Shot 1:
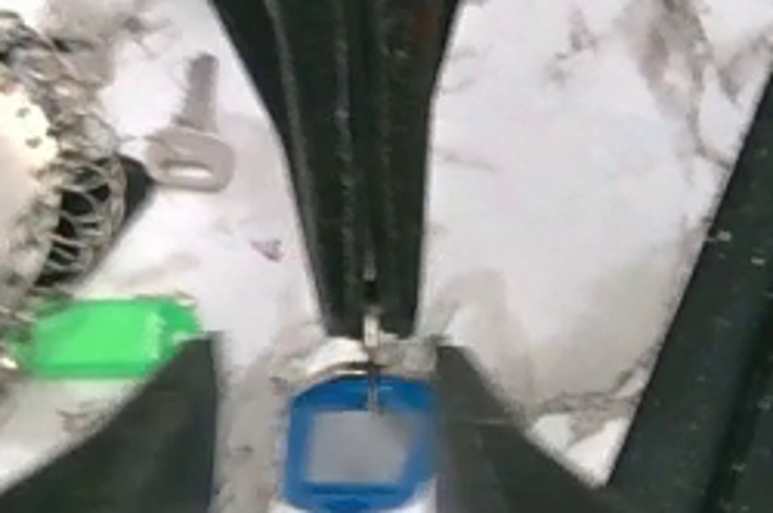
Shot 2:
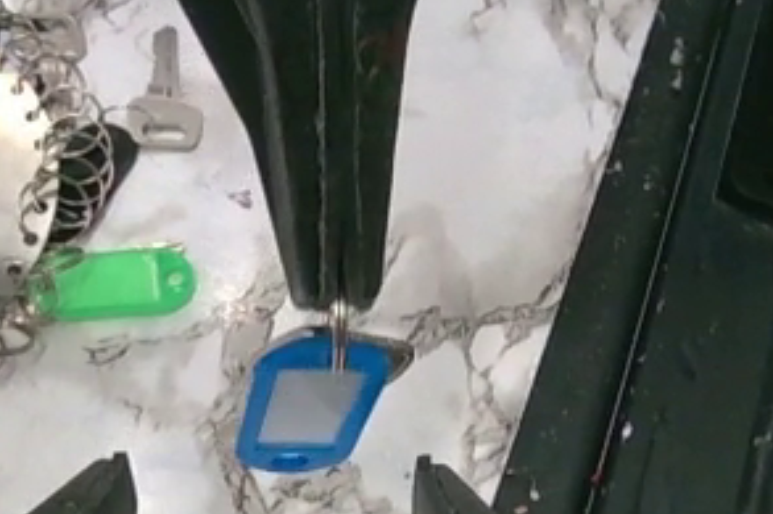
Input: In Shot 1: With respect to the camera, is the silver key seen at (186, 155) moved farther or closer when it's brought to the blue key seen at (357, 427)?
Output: closer
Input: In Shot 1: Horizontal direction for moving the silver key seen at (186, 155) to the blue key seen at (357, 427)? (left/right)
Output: right
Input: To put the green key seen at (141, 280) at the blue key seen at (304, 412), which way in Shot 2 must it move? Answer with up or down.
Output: down
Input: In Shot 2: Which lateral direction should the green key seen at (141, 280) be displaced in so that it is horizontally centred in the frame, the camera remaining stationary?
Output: right
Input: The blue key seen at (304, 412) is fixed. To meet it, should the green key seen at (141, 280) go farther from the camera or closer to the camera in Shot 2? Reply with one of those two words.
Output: closer
